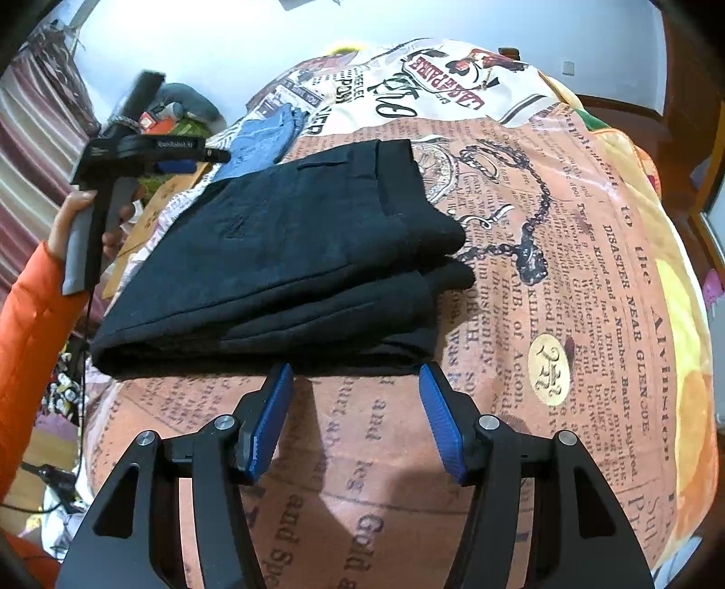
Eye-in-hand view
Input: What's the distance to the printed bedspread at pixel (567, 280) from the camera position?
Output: roughly 154 mm
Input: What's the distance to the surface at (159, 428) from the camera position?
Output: roughly 117 mm
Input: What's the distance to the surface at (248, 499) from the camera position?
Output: roughly 87 mm
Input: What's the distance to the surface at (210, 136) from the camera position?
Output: roughly 1444 mm
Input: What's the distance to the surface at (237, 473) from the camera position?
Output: roughly 60 mm
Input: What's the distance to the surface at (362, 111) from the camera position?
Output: roughly 344 mm
